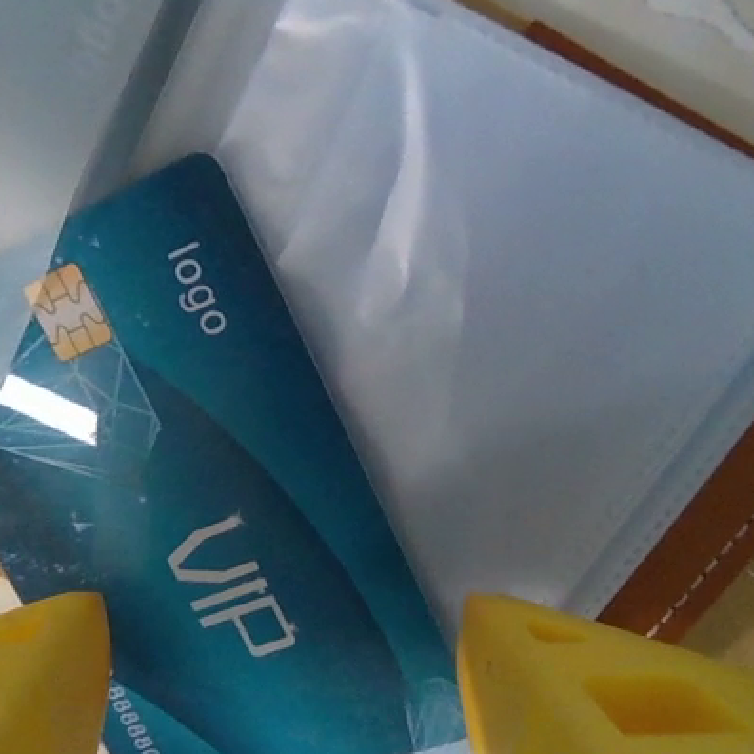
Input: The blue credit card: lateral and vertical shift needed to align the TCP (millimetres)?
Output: 15 mm left, 16 mm up
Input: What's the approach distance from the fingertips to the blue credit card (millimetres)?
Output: 13 mm
